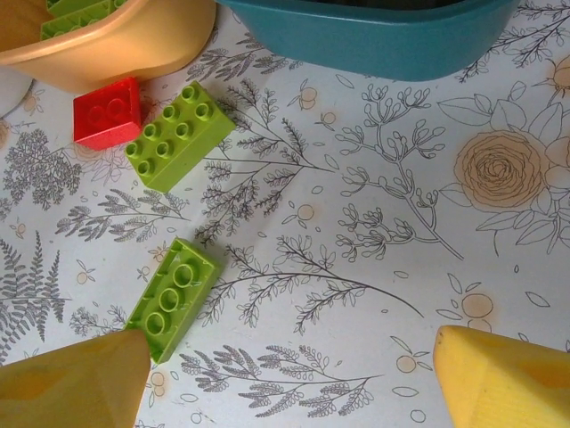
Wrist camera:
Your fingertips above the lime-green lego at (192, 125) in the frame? no
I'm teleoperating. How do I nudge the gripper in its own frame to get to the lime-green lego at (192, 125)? left 5.5 cm, up 3.3 cm, forward 13.5 cm
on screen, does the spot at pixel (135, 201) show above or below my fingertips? above
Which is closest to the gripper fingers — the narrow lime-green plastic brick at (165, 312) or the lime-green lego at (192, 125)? the narrow lime-green plastic brick
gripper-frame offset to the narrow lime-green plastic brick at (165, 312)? left 7.0 cm, down 6.2 cm, forward 8.6 cm
